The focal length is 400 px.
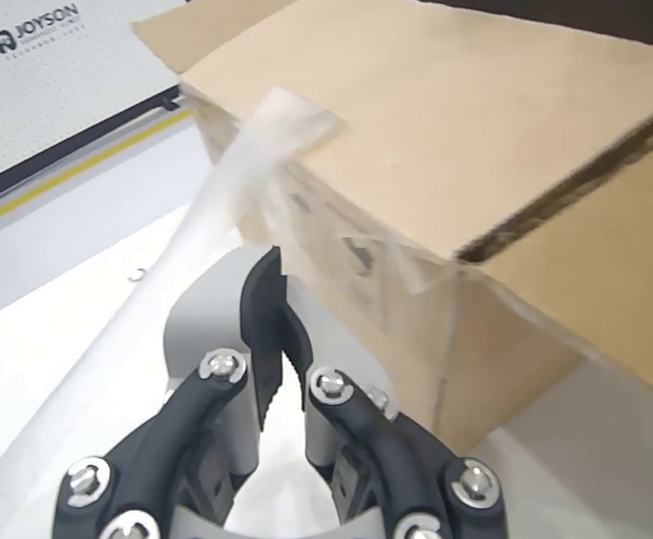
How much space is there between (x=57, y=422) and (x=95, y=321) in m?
0.095

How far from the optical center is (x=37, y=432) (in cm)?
25.6

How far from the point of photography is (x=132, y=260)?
37.8 centimetres

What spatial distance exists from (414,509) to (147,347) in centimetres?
28.5

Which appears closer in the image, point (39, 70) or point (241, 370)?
point (241, 370)

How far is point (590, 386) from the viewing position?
241 mm

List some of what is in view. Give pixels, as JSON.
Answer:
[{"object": "loose tape strip", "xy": [225, 191]}]

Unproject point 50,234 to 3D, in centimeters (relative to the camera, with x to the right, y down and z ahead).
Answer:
(-117.4, -15.3, 155.6)

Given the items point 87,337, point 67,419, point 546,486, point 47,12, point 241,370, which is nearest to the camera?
point 241,370

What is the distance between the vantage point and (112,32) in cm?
184.0

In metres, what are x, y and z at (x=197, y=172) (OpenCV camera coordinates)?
(-0.562, -0.431, 1.707)

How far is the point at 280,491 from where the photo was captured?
0.718 feet

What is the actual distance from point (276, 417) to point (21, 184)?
229.9 centimetres

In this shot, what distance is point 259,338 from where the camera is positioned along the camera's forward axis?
0.358ft

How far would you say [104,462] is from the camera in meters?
0.067

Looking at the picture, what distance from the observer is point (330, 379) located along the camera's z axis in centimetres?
9.0

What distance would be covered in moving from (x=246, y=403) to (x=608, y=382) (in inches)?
9.36

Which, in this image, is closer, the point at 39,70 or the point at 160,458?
the point at 160,458
